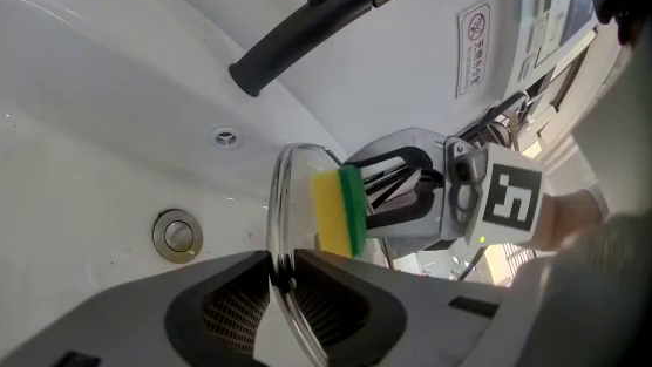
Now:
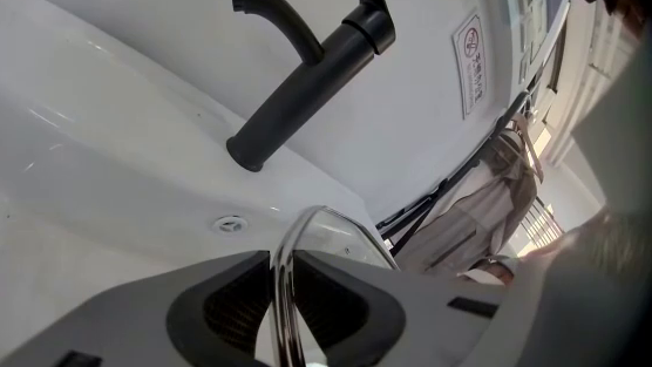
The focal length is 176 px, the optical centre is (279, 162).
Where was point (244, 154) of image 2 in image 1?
[244, 79]
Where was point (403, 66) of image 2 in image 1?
[404, 30]
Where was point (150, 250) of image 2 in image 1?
[150, 160]
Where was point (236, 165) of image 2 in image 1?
[236, 87]
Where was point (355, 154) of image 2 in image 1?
[345, 105]
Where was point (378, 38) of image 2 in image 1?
out of view
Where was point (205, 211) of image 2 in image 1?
[207, 121]
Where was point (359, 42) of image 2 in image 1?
out of view
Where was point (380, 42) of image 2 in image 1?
out of view
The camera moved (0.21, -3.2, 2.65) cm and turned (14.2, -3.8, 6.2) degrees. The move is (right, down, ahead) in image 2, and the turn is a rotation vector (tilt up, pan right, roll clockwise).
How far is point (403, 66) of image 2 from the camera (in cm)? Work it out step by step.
In image 1: (404, 30)
Lens distortion: too large to triangulate
Depth by eye ≈ 23.8 cm
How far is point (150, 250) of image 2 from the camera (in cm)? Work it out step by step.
In image 1: (150, 160)
Lens distortion: too large to triangulate
Depth by eye ≈ 13.7 cm
